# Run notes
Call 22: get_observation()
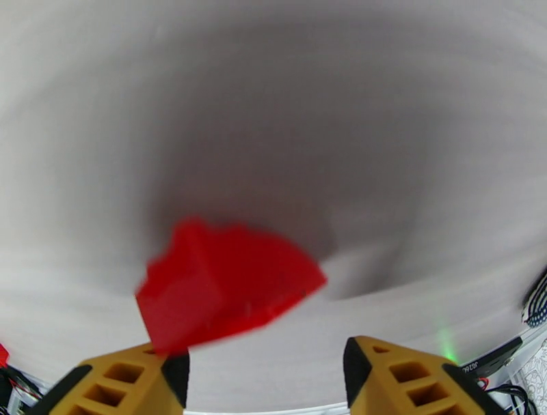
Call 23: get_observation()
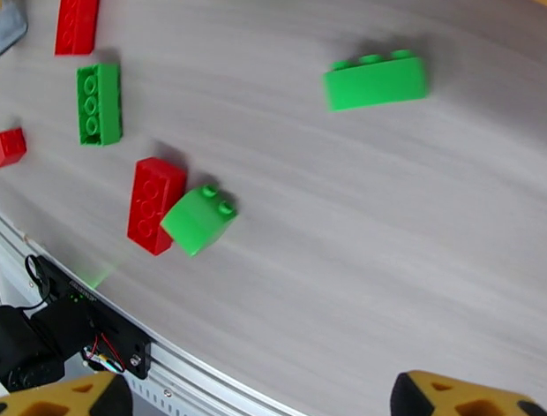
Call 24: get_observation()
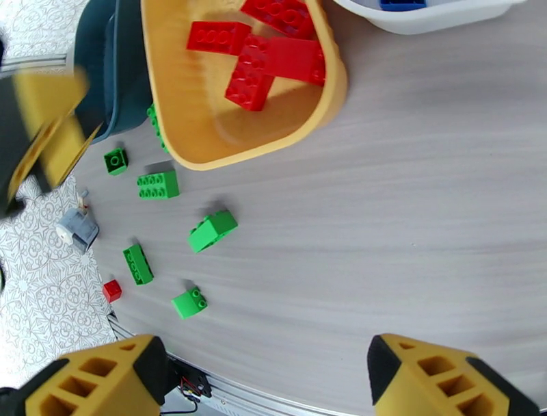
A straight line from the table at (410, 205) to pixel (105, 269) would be 24.1 inches long.
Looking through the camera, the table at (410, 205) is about 7.9 inches away.
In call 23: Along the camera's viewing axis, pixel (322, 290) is 9.4 inches out.
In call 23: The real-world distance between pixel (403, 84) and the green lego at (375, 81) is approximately 0.5 inches.
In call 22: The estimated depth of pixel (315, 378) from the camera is 5.8 inches.
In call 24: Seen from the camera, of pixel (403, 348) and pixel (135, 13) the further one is pixel (135, 13).
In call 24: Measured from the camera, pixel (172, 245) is 14.8 inches away.
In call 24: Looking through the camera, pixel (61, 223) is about 18.1 inches away.
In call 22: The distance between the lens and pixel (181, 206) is 3.1 inches.
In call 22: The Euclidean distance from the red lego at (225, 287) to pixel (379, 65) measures 2.4 inches.
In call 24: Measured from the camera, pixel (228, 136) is 10.6 inches away.
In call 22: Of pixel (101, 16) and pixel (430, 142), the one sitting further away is pixel (430, 142).
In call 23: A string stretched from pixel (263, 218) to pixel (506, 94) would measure 6.5 inches.
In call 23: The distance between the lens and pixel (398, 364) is 9.0 inches.
